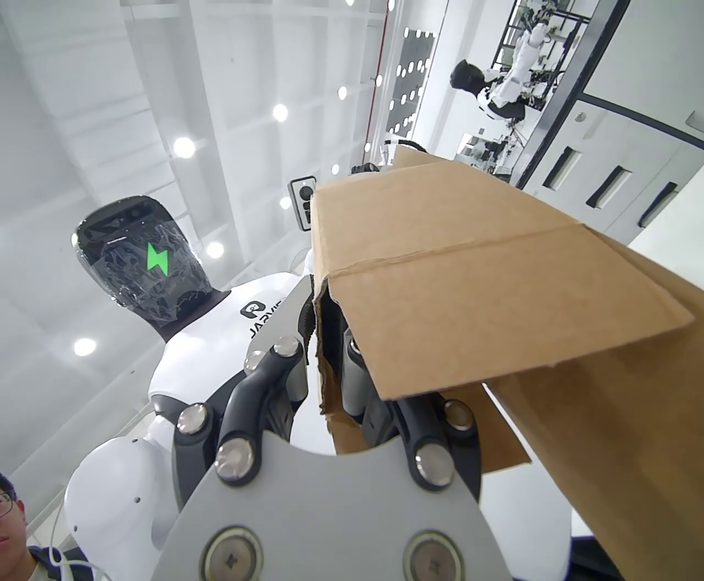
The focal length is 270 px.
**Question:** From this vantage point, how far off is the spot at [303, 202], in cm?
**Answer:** 33.2 cm

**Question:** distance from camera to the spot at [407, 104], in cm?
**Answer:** 623.0 cm

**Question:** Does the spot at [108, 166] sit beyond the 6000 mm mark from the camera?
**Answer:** no

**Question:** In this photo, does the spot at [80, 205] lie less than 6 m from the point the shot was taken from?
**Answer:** yes

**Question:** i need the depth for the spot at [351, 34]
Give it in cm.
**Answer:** 431.1 cm

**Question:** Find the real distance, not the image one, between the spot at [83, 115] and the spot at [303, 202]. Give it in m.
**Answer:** 2.884 m

